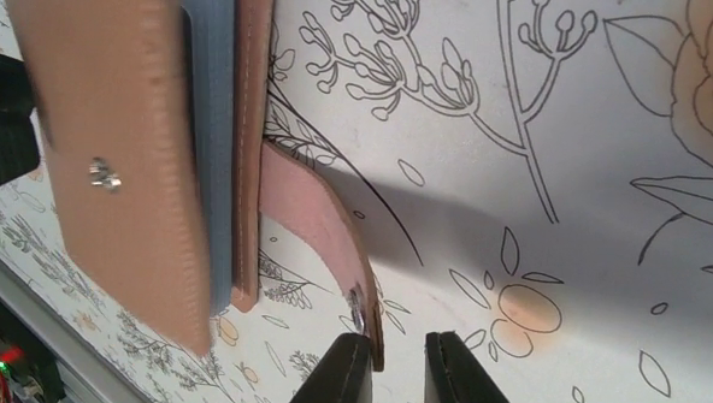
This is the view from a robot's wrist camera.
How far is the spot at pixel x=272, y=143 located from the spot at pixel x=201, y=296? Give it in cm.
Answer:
4.1
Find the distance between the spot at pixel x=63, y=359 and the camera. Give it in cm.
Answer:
32.8
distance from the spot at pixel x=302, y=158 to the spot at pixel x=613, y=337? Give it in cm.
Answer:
7.3
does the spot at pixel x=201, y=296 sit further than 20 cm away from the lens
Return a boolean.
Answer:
False
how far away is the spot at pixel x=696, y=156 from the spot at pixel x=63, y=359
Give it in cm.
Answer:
35.6
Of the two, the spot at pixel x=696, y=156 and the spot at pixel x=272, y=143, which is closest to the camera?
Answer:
spot at pixel x=696, y=156
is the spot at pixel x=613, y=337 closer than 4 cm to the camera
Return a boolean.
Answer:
False
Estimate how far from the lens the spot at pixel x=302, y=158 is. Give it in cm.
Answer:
11.9
